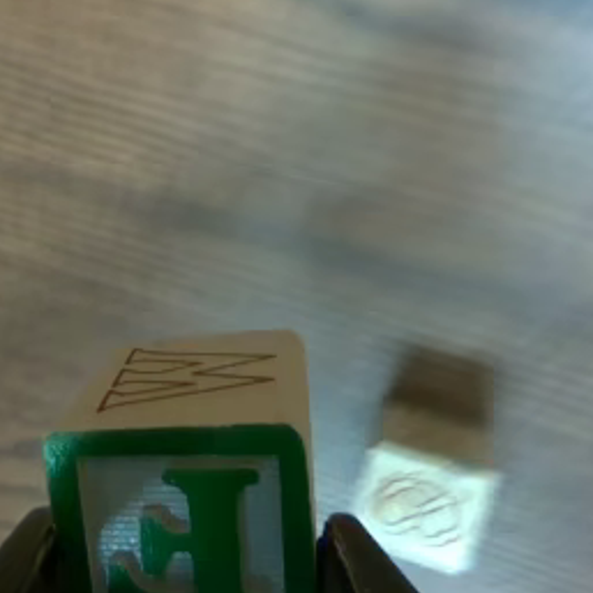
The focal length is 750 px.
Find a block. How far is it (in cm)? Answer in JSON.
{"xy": [181, 448], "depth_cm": 8.1}
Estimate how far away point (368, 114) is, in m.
0.201
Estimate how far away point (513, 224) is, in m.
0.196
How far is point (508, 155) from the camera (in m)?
0.192
